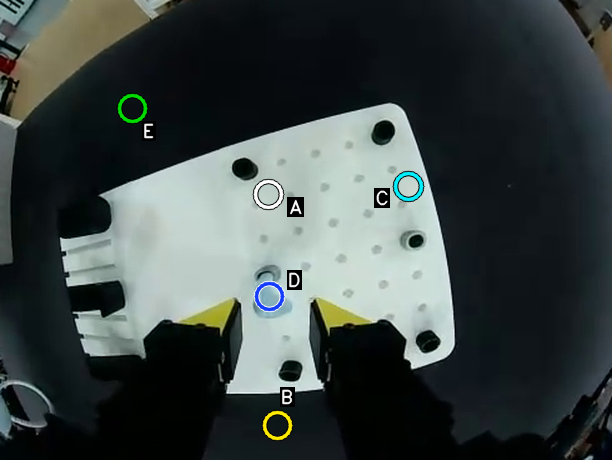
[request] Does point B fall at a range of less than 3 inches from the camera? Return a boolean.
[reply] False
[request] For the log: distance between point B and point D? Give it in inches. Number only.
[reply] 4.5
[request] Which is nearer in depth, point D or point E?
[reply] point D
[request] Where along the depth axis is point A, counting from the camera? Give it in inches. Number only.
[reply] 5.8
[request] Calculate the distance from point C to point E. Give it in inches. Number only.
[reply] 8.5
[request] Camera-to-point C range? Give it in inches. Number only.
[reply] 5.4
